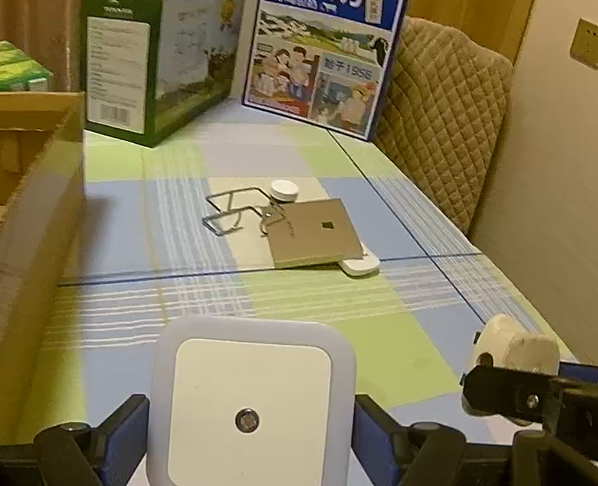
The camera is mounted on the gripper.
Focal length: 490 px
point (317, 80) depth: 29.2 in
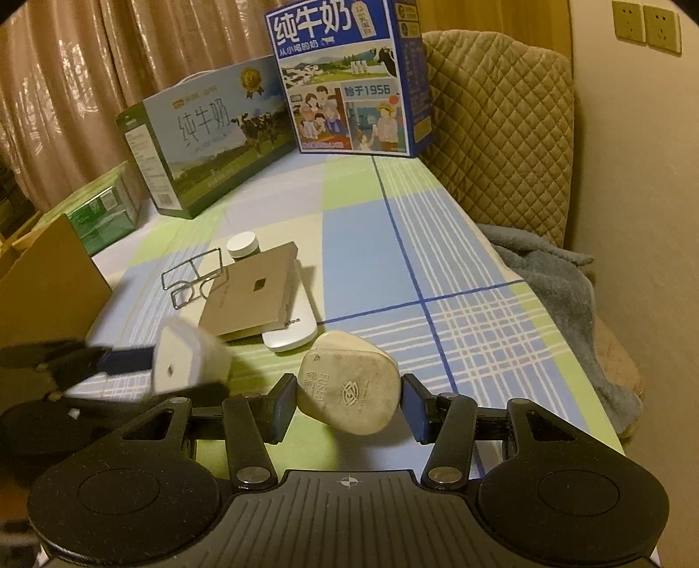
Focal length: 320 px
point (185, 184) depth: 16.4 in
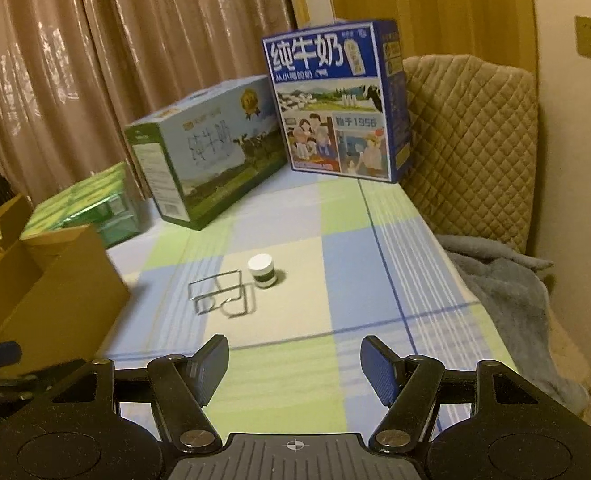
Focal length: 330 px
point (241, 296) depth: 16.1 in
